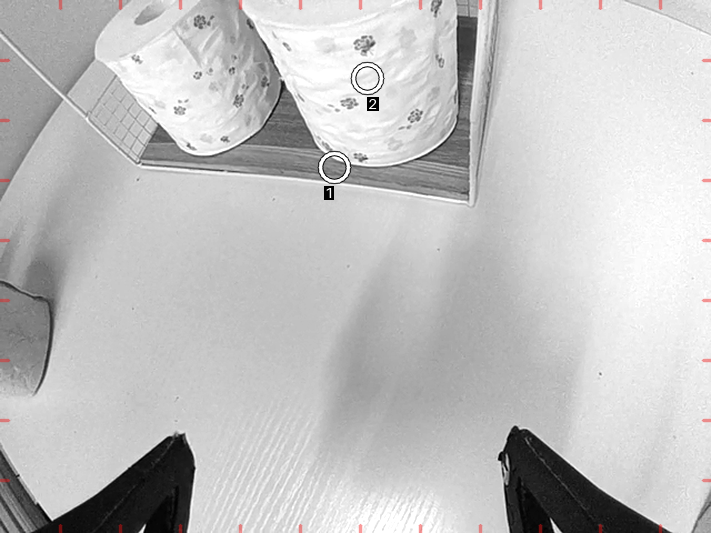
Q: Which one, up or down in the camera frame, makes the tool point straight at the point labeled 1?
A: Up.
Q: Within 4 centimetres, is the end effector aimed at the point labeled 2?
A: No.
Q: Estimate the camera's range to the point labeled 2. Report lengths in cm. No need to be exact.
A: ~17 centimetres.
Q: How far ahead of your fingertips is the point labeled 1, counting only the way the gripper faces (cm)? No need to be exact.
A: ~19 centimetres.
